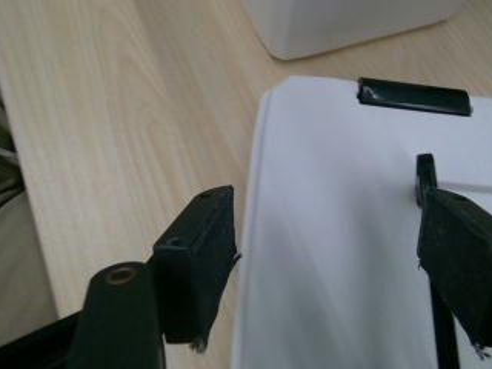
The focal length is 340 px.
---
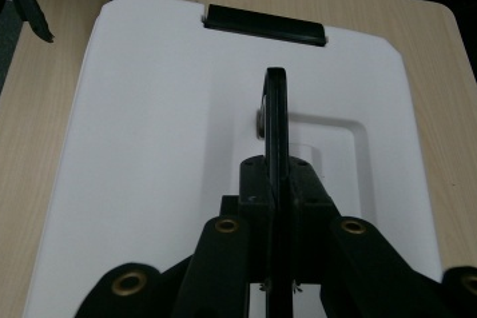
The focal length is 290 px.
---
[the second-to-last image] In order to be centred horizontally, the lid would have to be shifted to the left.
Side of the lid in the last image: left.
